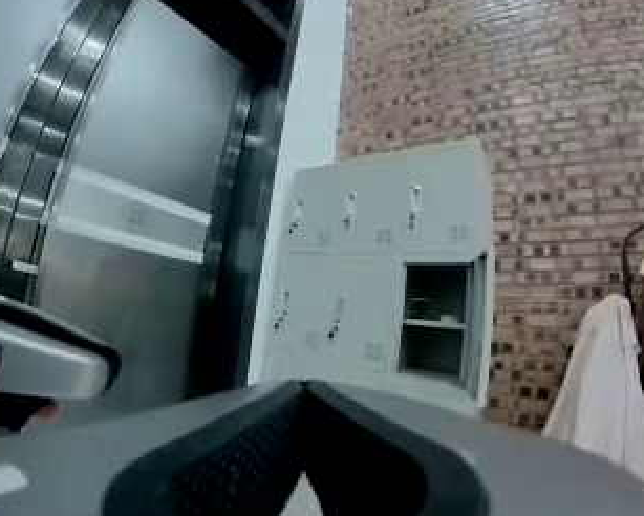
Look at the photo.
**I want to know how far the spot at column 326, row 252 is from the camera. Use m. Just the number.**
1.40

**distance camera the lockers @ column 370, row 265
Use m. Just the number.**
1.26

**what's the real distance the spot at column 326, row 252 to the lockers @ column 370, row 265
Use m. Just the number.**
0.22

